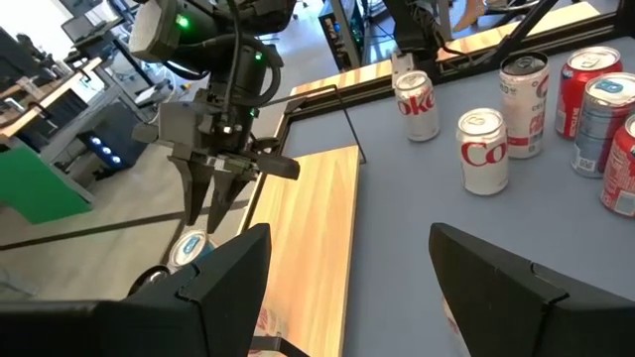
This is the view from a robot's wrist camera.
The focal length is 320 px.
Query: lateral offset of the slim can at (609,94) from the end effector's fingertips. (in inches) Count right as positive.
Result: 12.8
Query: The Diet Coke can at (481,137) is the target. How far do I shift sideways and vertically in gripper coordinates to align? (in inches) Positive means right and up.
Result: 7.9, -1.3
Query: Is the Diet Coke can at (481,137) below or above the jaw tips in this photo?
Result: Above.
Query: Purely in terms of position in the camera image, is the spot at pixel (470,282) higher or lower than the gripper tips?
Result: Lower.
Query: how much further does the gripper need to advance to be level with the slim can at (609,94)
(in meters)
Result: 0.285
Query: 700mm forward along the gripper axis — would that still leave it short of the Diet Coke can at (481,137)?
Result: Nope.
